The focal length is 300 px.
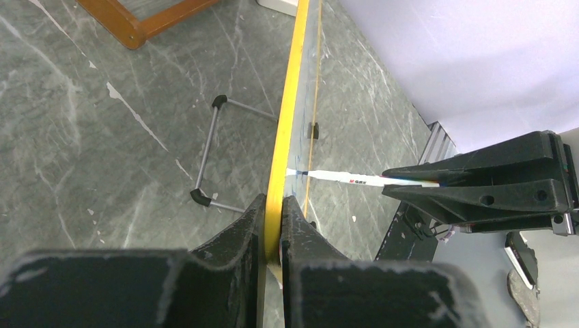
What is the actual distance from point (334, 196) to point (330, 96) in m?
0.201

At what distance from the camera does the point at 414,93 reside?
80.9cm

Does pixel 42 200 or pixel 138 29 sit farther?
pixel 138 29

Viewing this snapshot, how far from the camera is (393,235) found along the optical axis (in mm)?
535

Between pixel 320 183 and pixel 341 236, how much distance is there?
3.52 inches

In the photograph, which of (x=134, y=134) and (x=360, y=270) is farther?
(x=134, y=134)

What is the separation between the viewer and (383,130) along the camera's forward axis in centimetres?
63.8

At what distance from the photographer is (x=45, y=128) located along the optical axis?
0.913ft

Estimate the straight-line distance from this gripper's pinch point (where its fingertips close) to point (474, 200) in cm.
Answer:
17.7

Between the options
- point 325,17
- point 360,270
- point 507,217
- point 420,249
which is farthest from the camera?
point 325,17

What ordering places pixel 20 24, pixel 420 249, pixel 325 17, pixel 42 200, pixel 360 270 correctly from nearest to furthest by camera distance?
pixel 360 270
pixel 42 200
pixel 20 24
pixel 420 249
pixel 325 17

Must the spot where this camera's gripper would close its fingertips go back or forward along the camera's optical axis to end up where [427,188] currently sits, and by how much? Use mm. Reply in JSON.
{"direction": "forward", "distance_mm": 102}

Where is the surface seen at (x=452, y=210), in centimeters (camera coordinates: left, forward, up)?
(-14.8, 26.5, -4.1)

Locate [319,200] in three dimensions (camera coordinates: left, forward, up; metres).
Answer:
(-0.049, 0.460, -0.054)

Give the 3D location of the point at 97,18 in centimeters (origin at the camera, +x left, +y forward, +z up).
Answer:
(22.1, 33.7, 17.1)

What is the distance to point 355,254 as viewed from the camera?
1.532 ft

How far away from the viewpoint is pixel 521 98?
681mm

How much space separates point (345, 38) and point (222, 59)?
1.167 ft

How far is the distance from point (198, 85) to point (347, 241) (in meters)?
0.321

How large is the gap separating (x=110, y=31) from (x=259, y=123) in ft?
0.696

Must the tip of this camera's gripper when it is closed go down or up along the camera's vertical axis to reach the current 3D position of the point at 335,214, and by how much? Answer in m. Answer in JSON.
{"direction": "down", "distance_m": 0.059}

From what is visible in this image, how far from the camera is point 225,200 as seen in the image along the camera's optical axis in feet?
1.195

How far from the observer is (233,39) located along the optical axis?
1.511 ft

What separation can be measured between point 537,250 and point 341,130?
781 millimetres

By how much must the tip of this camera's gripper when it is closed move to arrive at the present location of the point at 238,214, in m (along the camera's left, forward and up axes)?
(0.057, 0.221, -0.043)

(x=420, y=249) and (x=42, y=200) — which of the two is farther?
(x=420, y=249)

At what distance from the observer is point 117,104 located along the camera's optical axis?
325 mm
